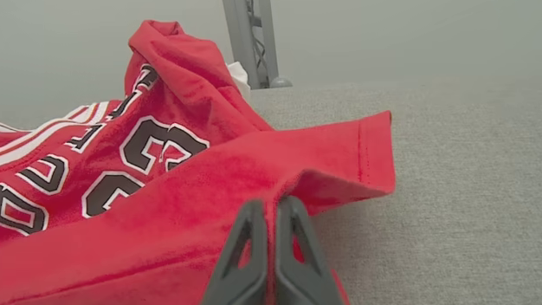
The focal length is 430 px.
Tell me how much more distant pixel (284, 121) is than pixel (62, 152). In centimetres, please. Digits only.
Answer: 9.9
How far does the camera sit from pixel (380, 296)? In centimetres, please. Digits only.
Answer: 20.0
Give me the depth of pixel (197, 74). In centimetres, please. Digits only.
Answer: 28.0
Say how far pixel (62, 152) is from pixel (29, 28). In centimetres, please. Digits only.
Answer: 53.3
